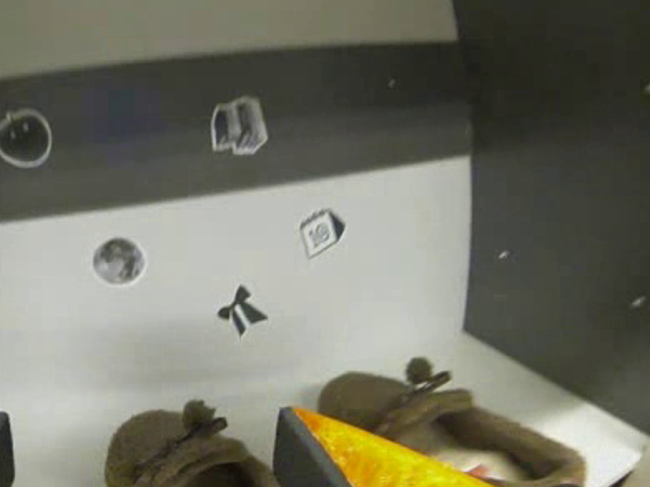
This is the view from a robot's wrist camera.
Report the point-to-point distance between point (187, 374) and point (411, 221). Report lengths in mm.
262

Give me the direct distance from point (20, 291) to point (366, 384). Report lengths in mm.
280

please estimate depth for point (320, 20)
Report lengths in mm.
423

Estimate depth: point (305, 183). Report lengths in mm.
453

